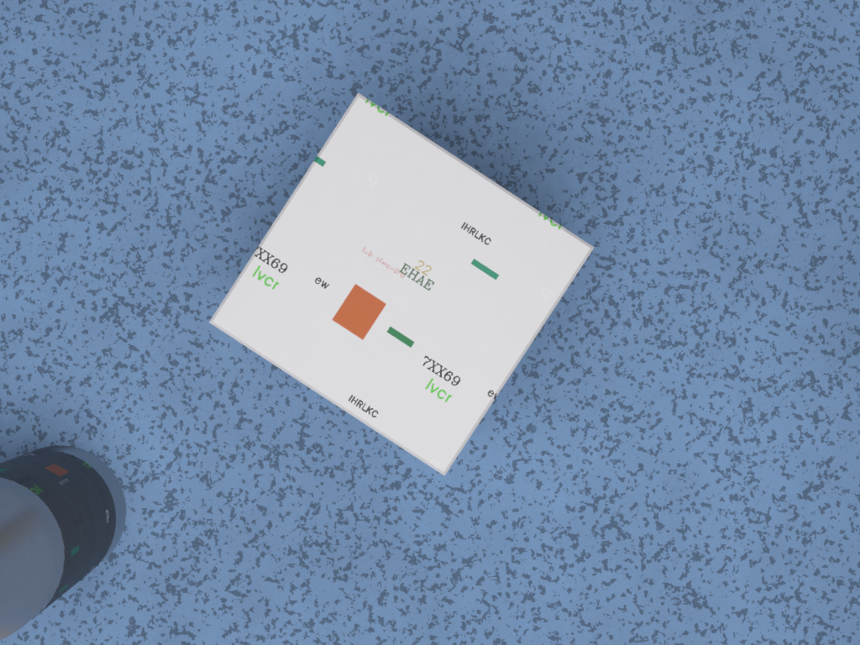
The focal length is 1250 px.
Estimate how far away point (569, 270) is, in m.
0.322
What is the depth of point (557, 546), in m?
0.446
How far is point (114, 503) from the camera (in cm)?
43.1
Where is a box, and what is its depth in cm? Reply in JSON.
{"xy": [401, 284], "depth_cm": 32.2}
